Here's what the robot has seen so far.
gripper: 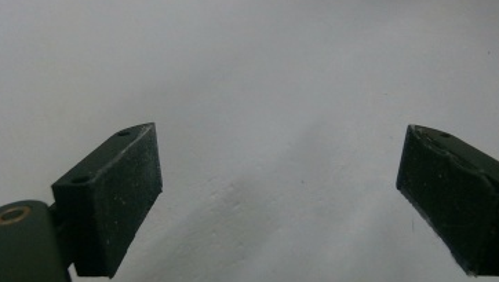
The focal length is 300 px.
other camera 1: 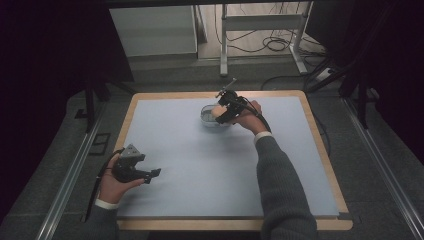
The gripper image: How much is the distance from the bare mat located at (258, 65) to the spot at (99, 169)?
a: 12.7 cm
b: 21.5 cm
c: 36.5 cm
a
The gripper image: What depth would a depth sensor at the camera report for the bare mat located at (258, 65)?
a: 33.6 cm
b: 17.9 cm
b
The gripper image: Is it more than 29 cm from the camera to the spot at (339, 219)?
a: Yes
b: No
b
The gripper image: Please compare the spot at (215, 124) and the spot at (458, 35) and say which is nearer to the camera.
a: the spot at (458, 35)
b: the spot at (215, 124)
b
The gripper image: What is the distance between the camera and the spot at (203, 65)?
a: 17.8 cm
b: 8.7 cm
a
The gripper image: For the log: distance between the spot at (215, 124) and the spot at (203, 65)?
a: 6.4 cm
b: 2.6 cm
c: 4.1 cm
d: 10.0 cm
c
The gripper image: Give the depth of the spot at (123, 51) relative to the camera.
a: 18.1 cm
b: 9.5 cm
a
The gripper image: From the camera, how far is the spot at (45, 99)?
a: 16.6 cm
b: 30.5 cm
a
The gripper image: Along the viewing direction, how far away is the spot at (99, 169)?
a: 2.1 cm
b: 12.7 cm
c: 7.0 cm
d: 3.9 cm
c
